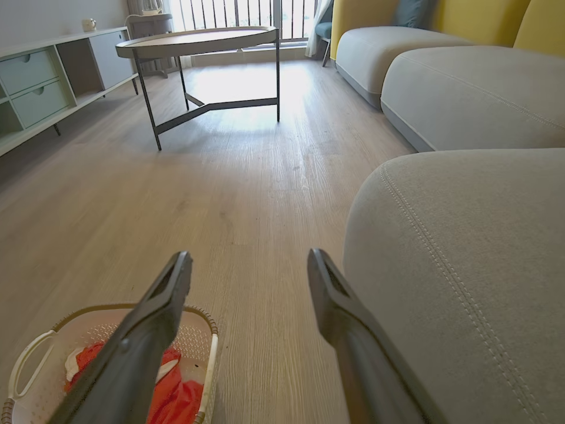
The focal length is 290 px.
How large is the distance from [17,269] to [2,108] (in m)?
0.868

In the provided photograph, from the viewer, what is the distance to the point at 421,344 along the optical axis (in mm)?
306

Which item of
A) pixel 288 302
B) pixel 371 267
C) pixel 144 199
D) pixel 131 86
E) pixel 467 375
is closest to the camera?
pixel 467 375

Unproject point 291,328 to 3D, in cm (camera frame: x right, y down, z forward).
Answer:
(1.8, 24.9, 62.9)

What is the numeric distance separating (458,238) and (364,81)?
65.00 inches

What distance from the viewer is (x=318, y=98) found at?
6.481 feet

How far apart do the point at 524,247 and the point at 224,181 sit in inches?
38.75

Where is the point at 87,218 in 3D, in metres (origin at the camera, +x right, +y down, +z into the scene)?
(-0.700, 0.025, 0.974)

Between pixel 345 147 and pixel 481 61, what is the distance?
0.543 m

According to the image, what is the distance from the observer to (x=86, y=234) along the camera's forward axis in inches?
35.49

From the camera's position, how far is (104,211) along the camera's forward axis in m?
1.001

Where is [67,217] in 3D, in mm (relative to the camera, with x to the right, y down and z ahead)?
(-784, 21, 978)

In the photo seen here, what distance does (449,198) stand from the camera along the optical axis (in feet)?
1.216

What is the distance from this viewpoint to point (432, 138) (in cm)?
106.8

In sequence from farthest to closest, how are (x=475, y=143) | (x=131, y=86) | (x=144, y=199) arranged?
1. (x=131, y=86)
2. (x=144, y=199)
3. (x=475, y=143)

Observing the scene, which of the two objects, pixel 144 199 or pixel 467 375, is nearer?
pixel 467 375

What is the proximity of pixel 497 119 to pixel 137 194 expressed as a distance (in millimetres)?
1157

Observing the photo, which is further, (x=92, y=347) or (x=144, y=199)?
(x=144, y=199)

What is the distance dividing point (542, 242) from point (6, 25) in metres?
2.395

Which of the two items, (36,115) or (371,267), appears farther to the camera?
(36,115)

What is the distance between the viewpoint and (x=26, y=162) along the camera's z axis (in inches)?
54.16

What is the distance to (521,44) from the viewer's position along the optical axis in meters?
1.392

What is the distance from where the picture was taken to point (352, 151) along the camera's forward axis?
4.314ft
